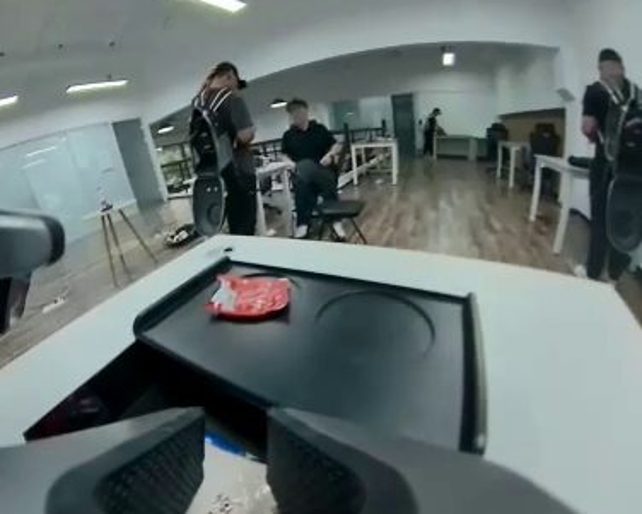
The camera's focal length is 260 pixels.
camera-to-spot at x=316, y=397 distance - 13.3 cm
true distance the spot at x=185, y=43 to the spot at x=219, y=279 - 586.1 cm
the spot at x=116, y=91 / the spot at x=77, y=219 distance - 314.1 cm
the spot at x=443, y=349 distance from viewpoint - 16.3 cm
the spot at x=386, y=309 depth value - 20.5 cm
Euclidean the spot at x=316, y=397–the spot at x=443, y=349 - 8.8 cm
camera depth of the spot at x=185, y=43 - 373.6 cm
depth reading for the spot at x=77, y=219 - 377.8 cm
